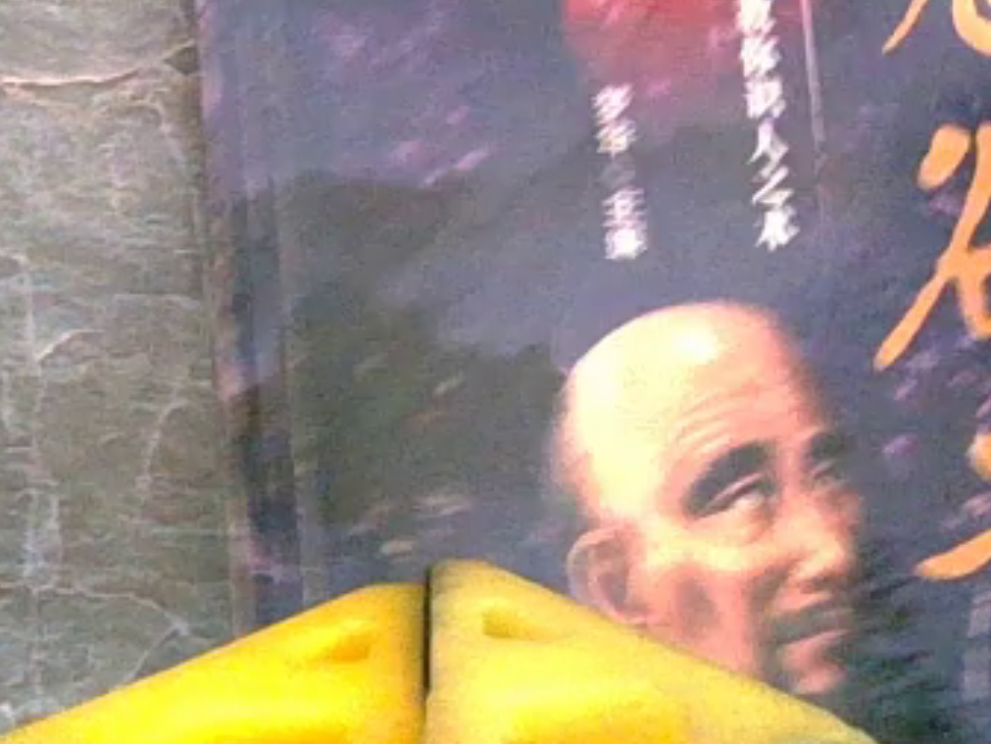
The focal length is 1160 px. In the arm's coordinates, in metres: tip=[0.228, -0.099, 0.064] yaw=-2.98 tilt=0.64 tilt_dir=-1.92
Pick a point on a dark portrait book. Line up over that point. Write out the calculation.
Dark portrait book: pixel (733, 30)
Going straight down, the gripper lands at: (316, 537)
Error right in the image ≈ 0.054 m
Error up in the image ≈ 0.061 m
Image right, in the arm's axes = (cos(yaw), sin(yaw)) = (cos(-2.98), sin(-2.98)) = (-0.987, -0.161)
Image up, in the arm's axes = (-sin(yaw), cos(yaw)) = (0.161, -0.987)
Move = error right × image right + error up × image up = 0.054 × (-0.987, -0.161) + 0.061 × (0.161, -0.987) = (-0.043, -0.069) m
Goal = tip + move = (0.228, -0.099) + (-0.043, -0.069) = (0.185, -0.168) m
Length of the move = √((-0.043)² + (-0.069)²) = 0.081 m
Lined up already (within 0.02 m)? 0.081 ≥ 0.02, so no
